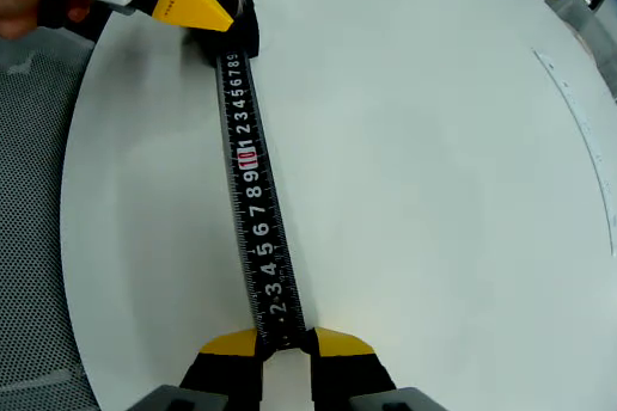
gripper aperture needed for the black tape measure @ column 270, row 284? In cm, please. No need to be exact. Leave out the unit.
2
